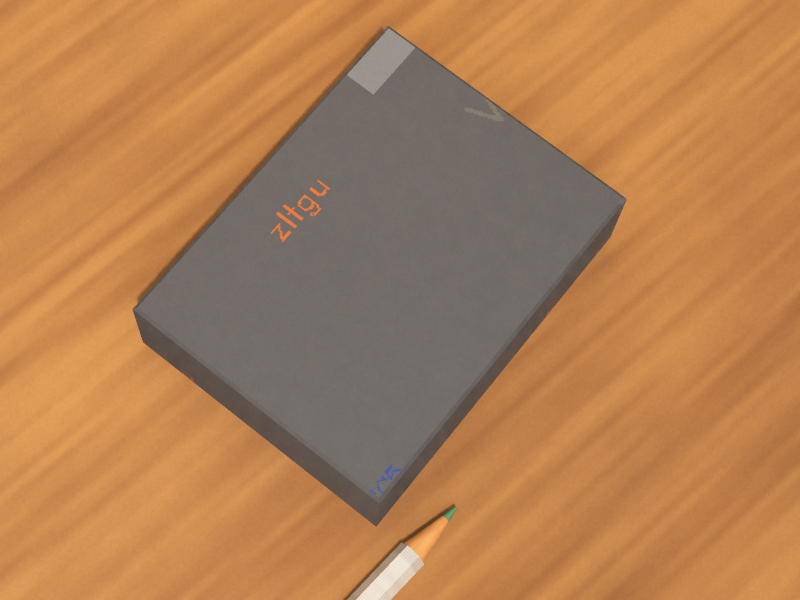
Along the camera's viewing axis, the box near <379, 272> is 38.4 cm out.
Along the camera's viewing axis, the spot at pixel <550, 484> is 39.6 cm out.
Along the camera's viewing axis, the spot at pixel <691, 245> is 41.7 cm out.
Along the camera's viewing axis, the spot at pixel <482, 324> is 38.1 cm out.
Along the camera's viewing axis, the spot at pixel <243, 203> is 38.8 cm out.
